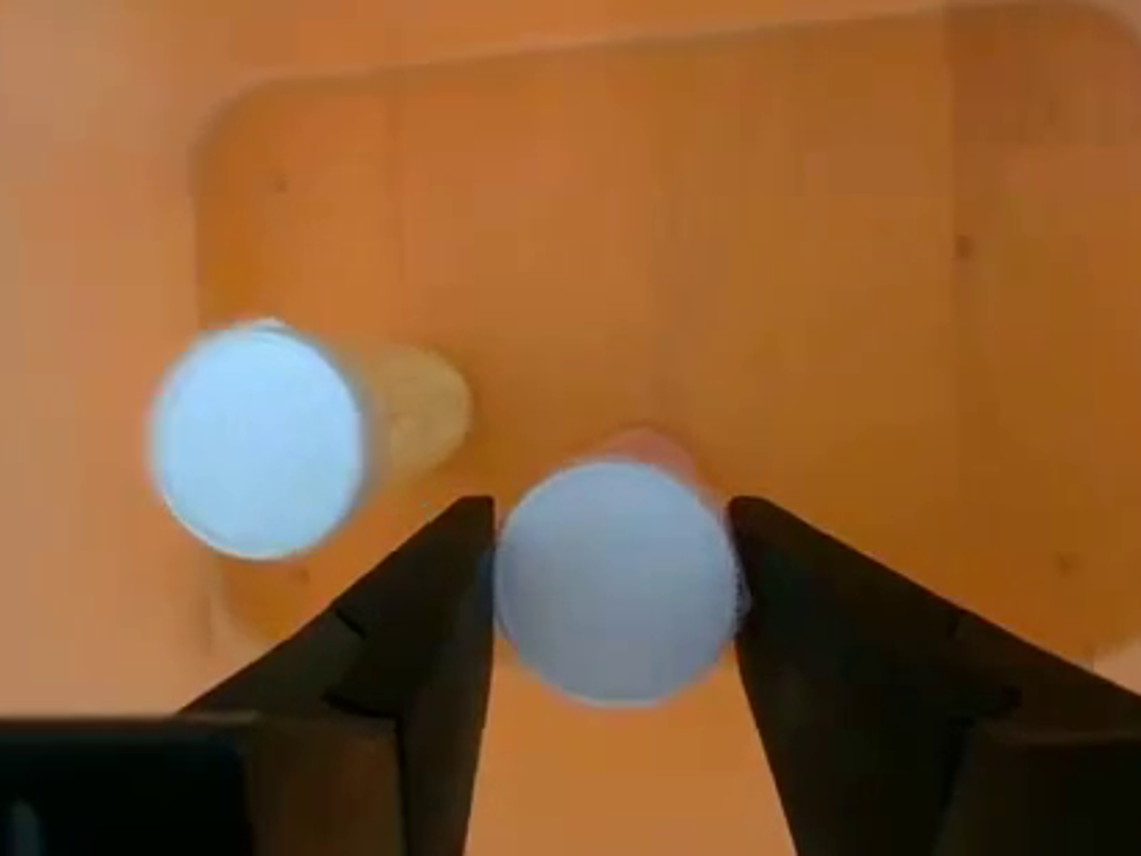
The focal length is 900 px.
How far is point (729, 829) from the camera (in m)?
0.159
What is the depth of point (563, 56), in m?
0.159
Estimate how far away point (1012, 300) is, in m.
0.148
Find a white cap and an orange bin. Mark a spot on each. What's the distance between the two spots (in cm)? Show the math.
White cap: at (256, 425), depth ≈ 9.9 cm
Orange bin: at (870, 181), depth ≈ 15.1 cm
Offset across the image ≈ 9.7 cm
Depth offset = 15.1 - 9.9 = 5.2 cm
Distance = √(offset across the image² + depth offset²) = √(9.7² + 5.2²) = 11.0 cm
